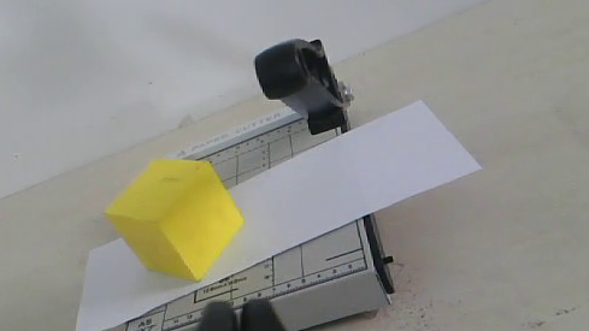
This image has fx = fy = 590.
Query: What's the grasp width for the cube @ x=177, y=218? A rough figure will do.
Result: Approximately 8 cm.
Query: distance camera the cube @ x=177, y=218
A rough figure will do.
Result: Approximately 39 cm.
